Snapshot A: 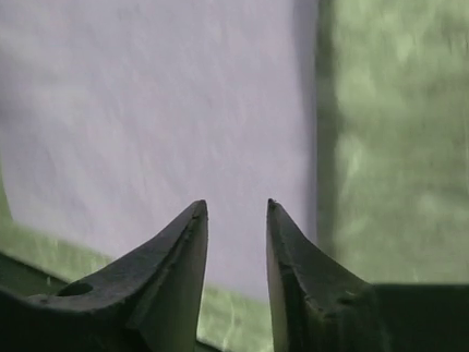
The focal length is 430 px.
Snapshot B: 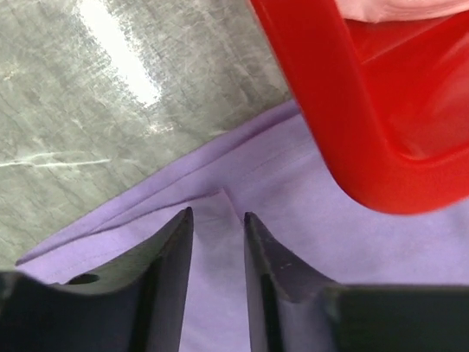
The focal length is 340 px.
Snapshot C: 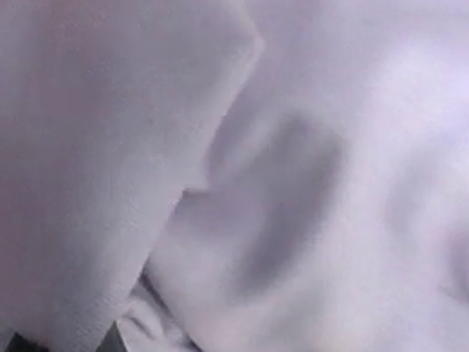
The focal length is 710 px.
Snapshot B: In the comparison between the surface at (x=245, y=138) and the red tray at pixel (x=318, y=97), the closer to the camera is the red tray at pixel (x=318, y=97).
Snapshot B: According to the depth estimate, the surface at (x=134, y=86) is 142 millimeters from the camera.
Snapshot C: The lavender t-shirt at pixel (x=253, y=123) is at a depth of 157 millimeters.
